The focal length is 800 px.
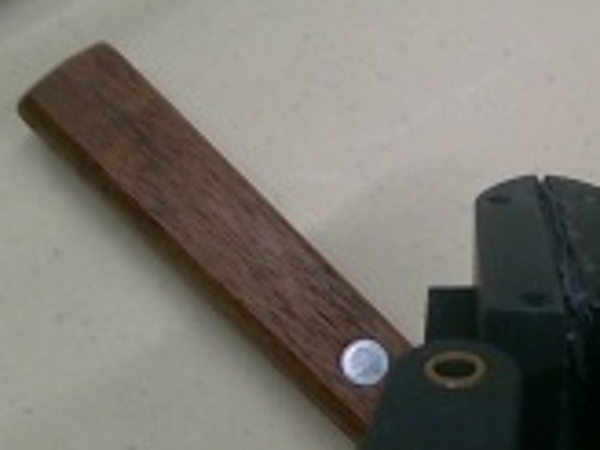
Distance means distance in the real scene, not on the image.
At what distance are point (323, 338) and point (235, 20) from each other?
5.8 cm

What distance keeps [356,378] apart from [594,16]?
0.084 meters

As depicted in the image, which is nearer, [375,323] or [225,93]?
[375,323]

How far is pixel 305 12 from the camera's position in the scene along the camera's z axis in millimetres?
138

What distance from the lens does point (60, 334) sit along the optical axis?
0.115 metres

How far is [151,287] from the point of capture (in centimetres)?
11.8

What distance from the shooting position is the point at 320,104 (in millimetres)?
131

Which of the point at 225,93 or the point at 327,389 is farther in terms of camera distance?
the point at 225,93

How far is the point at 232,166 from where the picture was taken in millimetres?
120

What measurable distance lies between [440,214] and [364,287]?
0.017 meters

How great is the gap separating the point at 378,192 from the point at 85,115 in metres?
0.044

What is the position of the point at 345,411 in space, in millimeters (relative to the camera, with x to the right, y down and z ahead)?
(6, 24, 103)

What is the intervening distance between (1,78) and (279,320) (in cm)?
5.7

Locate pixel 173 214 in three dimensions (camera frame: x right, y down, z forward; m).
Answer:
(-0.017, -0.001, 0.116)

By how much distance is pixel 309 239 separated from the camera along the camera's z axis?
122mm

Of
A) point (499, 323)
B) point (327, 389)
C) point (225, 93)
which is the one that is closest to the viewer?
point (499, 323)

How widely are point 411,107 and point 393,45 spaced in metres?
0.012

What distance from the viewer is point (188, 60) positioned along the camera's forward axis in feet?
0.436

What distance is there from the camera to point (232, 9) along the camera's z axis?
0.137 m

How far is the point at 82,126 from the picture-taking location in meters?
0.121

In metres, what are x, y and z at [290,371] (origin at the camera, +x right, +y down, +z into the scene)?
(-0.001, 0.020, 0.112)

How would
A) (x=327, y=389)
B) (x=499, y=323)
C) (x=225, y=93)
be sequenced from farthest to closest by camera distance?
(x=225, y=93) > (x=327, y=389) > (x=499, y=323)
